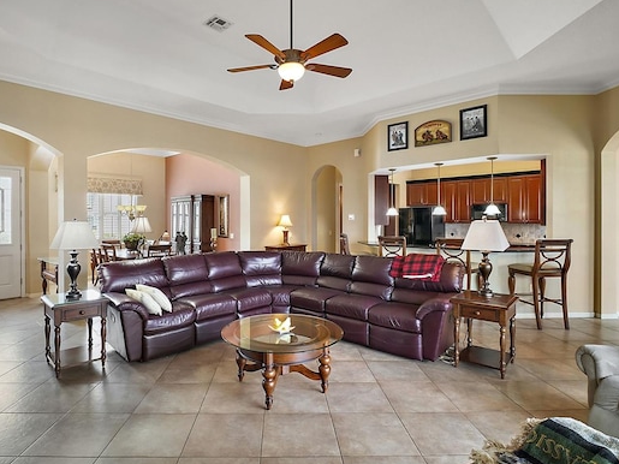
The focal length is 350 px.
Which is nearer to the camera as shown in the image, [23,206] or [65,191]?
[65,191]

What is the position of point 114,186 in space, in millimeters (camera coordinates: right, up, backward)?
(-5307, 1231, -9155)

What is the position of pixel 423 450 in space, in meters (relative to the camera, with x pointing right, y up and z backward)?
(0.70, -1.36, -2.28)

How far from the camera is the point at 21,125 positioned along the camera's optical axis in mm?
4241

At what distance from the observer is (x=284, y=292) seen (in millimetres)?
4731

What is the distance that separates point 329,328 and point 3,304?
576cm

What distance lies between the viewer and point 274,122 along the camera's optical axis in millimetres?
6598

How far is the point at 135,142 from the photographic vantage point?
5.38m

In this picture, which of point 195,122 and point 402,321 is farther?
point 195,122

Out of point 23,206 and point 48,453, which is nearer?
point 48,453

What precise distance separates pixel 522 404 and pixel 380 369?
3.72 feet

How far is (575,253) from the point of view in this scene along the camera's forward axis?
17.8 ft

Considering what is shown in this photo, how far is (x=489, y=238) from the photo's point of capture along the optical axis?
137 inches

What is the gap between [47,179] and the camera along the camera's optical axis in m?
6.42

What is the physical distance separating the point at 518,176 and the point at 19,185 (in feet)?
33.2

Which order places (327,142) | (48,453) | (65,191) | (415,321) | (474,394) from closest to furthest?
(48,453) < (474,394) < (415,321) < (65,191) < (327,142)

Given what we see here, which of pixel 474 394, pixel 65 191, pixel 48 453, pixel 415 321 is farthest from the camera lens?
pixel 65 191

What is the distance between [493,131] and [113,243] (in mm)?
7990

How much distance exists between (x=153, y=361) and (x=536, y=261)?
15.8 feet

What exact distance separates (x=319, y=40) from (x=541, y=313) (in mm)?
4731

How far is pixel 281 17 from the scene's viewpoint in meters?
3.84

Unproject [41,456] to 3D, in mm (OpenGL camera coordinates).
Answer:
(-1640, -1367, -2066)

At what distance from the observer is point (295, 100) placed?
5.97 m
